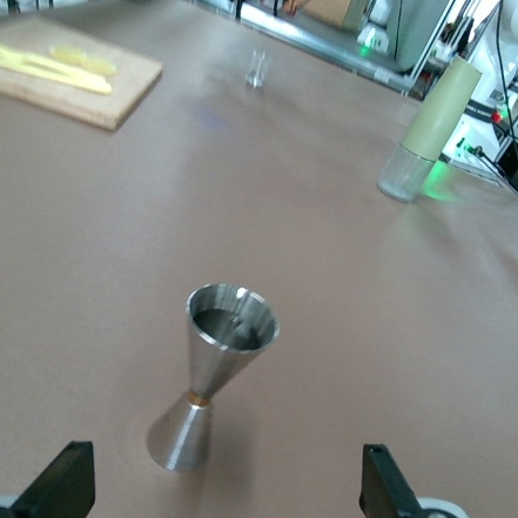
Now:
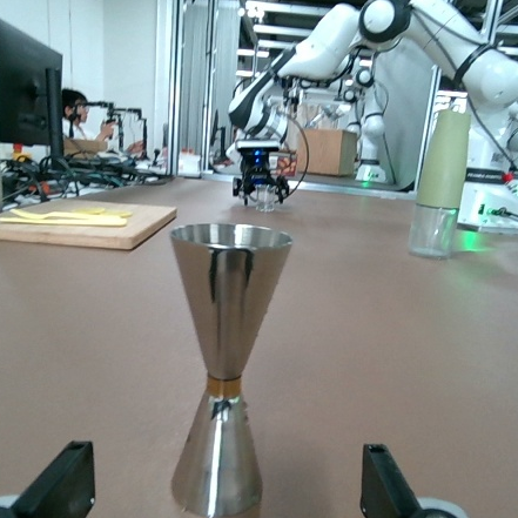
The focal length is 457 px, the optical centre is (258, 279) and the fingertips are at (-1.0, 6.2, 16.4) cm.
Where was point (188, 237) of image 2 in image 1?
[197, 312]
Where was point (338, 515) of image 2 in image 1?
[257, 479]
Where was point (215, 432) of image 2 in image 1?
[186, 425]
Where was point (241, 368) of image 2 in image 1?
[215, 393]
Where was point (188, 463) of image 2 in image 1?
[163, 436]
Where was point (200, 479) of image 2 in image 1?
[169, 446]
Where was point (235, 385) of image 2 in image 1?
[208, 401]
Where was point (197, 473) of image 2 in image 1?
[169, 445]
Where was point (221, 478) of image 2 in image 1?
[185, 451]
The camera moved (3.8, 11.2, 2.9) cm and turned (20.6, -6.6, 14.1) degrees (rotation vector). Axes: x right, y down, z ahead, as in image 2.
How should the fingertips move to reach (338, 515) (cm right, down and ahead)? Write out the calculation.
In image 1: (257, 479)
Lens distortion: small
Without the rotation = (257, 479) rotated by (-20.6, 6.6, -14.1) degrees = (405, 712)
Disparity in y = 712 - 515 = 197 px
Pixels from centre = 712 - 279 = 433 px
Depth = (focal length · move down - pixels from centre · move ahead) / disparity = (457 · 11.2 - 433 · 2.9) / 197 = (5118.4 - 1255.7) / 197 = 3862.7 / 197 = 19.6 cm
Right of the camera = (x - centre x) · depth / focal length = (338 - 258) · 19.6 / 457 = 3.4 cm
Down from the camera = (y - centre y) · depth / focal length = (515 - 279) · 19.6 / 457 = 10.1 cm
Offset = (right, down, depth) - fingertips = (3.4, 10.1, 19.6) - (-1.0, 6.2, 16.4) = (4.4, 3.9, 3.2) cm
Between the fingers? no
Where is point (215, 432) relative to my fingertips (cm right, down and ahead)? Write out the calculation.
In image 1: (186, 425)
Lens distortion: small
Without the rotation = (186, 425) rotated by (-20.6, 6.6, -14.1) degrees = (298, 647)
Disparity in y = 647 - 432 = 215 px
Pixels from centre = 647 - 279 = 368 px
Depth = (focal length · move down - pixels from centre · move ahead) / disparity = (457 · 11.2 - 368 · 2.9) / 215 = (5118.4 - 1067.2) / 215 = 4051.2 / 215 = 18.8 cm
Right of the camera = (x - centre x) · depth / focal length = (215 - 258) · 18.8 / 457 = -1.8 cm
Down from the camera = (y - centre y) · depth / focal length = (432 - 279) · 18.8 / 457 = 6.3 cm
Offset = (right, down, depth) - fingertips = (-1.8, 6.3, 18.8) - (-1.0, 6.2, 16.4) = (-0.8, 0.1, 2.4) cm
Between the fingers? no
